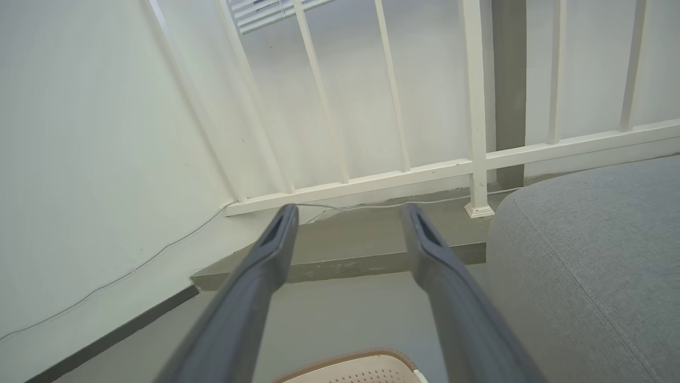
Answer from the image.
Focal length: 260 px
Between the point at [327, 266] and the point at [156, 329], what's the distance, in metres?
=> They're about 0.605 m apart.
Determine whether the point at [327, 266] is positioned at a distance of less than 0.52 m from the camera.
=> Nope.
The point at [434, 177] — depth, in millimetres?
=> Maybe 754 mm.
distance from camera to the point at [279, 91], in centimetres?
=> About 94.4 cm.
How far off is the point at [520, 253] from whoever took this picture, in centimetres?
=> The point at [520, 253] sits about 35.8 cm away.
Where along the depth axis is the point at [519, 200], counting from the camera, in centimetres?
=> Its depth is about 41.3 cm.
